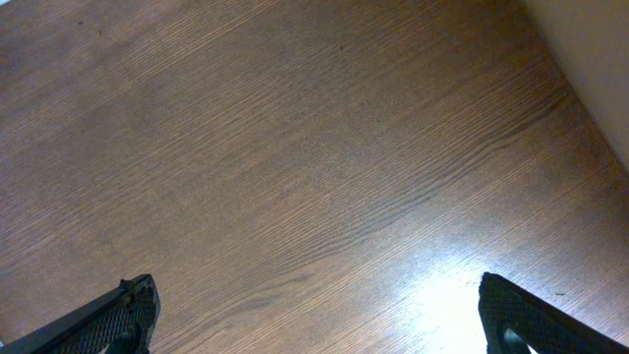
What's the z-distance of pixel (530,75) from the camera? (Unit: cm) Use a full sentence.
Measured from the camera, pixel (530,75) is 36.3 centimetres away.
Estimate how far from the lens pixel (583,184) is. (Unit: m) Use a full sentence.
From the lens, pixel (583,184) is about 0.357 metres away.
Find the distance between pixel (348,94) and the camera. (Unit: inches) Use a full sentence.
Measured from the camera, pixel (348,94) is 13.9 inches away.
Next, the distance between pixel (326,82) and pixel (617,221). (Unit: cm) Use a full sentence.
The Euclidean distance from pixel (326,82) to pixel (617,221) measures 36.3 centimetres.
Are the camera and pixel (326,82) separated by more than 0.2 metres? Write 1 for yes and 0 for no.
1
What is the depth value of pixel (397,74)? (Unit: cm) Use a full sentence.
Pixel (397,74) is at a depth of 35.6 centimetres.
